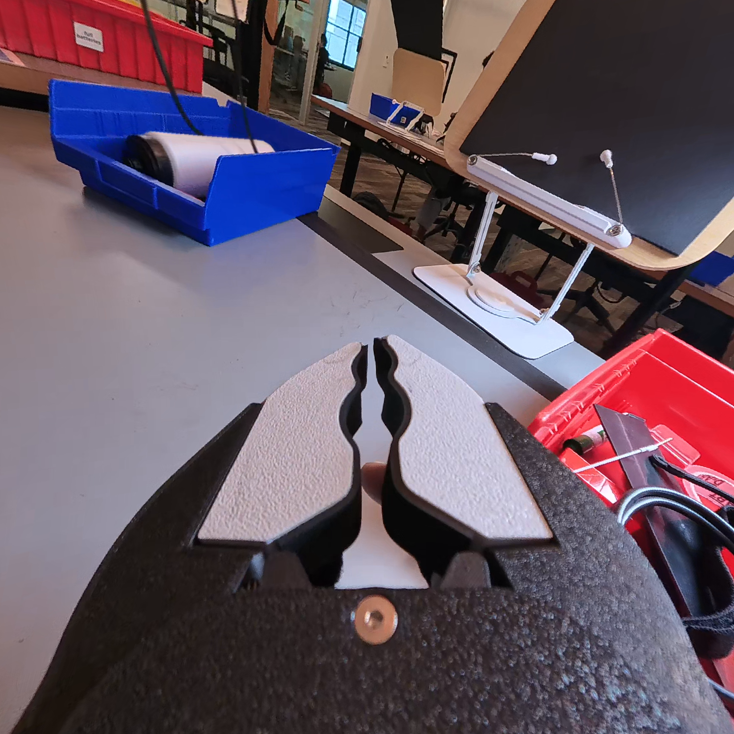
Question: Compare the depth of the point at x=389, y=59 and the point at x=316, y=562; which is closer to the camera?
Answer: the point at x=316, y=562

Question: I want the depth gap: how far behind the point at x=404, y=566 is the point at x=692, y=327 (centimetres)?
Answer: 106.6 cm

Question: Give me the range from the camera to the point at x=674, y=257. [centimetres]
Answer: 34.3 cm

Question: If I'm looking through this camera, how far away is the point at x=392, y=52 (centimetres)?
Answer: 457.8 cm

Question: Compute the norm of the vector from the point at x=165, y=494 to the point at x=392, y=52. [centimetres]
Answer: 604.4 cm

